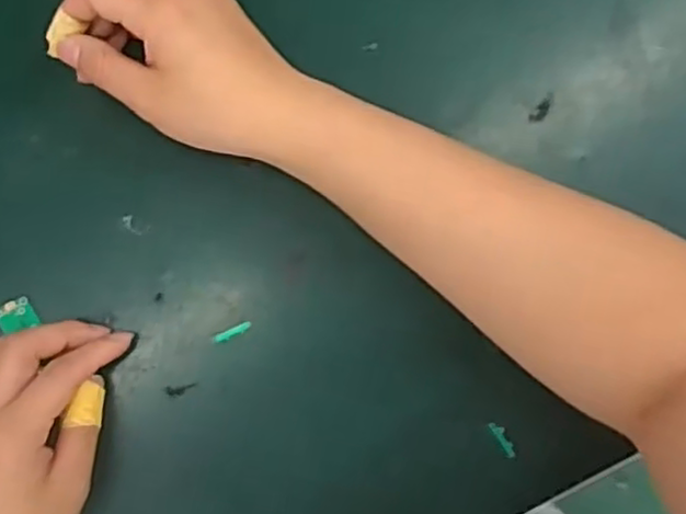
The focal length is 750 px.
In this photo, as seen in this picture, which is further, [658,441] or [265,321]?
[265,321]

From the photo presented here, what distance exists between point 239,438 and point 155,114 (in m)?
0.167

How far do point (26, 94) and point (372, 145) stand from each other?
0.593 feet

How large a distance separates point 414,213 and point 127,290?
0.146 metres

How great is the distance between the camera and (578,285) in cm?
34.7

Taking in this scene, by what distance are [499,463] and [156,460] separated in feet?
0.557

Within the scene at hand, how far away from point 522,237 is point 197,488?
19.7 cm

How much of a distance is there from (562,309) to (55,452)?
236mm

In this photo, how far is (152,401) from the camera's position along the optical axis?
1.213 feet

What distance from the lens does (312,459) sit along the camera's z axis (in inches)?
15.04

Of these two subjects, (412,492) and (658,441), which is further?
(412,492)

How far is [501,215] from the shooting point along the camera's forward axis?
1.163 feet

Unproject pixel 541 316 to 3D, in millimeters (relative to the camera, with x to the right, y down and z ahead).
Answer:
(85, 28, 354)

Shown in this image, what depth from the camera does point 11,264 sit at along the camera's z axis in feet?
1.218

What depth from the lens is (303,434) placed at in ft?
1.254

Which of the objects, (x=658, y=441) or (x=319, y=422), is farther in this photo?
(x=319, y=422)

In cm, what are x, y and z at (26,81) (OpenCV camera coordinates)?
(-16.4, -9.1, 37.7)

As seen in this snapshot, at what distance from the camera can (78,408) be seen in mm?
336

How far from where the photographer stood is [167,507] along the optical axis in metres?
0.367

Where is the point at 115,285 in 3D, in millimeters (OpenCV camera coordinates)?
(-117, 15, 374)

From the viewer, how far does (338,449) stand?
15.08 inches
